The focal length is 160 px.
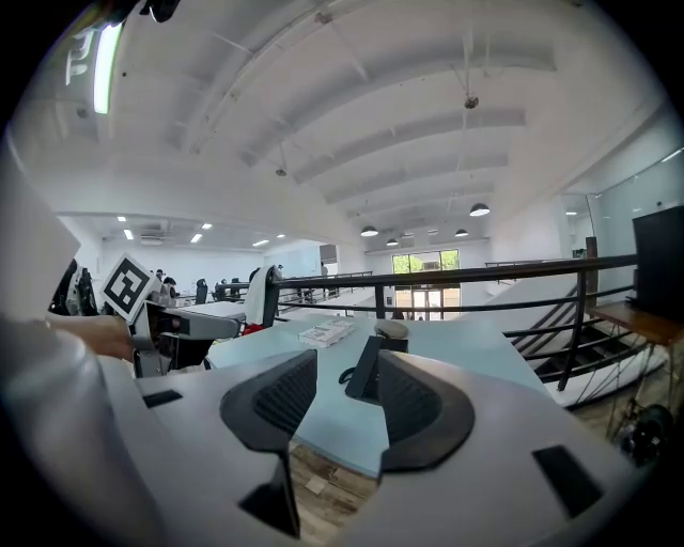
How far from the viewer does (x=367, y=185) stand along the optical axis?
4.672m

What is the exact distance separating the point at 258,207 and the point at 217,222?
102.5cm

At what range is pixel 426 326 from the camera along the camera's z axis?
2.487ft

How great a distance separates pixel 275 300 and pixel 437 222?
691.1cm

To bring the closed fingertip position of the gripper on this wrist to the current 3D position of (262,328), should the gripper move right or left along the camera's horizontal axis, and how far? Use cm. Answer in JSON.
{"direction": "left", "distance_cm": 66.0}

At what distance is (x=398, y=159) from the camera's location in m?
3.562

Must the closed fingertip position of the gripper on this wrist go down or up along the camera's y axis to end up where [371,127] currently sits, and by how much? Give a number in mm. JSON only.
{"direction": "up", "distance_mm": 2997}

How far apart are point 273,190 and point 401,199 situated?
4.117 meters

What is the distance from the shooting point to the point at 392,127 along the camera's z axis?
2586mm

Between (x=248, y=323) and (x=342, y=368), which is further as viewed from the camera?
(x=248, y=323)

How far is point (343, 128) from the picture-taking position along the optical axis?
8.550 ft

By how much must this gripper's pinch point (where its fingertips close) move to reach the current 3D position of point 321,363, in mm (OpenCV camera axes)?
(-71, 267, 412)

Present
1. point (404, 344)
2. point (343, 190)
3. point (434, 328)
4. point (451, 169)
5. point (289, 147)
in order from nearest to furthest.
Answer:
point (404, 344)
point (434, 328)
point (289, 147)
point (451, 169)
point (343, 190)

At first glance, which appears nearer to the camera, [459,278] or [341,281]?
[459,278]

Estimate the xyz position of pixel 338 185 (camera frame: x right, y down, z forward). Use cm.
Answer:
(-16.0, -272.4, 469.8)

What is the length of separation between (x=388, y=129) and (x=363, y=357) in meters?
4.020

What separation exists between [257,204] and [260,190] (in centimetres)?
36.2

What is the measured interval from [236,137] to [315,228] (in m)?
3.351

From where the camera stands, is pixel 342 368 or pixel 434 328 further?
pixel 434 328

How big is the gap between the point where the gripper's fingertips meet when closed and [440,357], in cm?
54.5

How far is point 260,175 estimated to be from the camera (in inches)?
130.90

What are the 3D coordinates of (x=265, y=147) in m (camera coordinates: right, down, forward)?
(-1.590, -2.546, 2.636)

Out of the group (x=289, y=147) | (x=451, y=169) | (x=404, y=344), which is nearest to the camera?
(x=404, y=344)

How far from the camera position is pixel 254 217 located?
3.453m

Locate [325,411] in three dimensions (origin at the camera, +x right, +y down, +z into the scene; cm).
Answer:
(-4.1, 31.6, 29.8)

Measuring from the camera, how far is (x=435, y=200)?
4737mm

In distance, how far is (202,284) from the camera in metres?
2.643
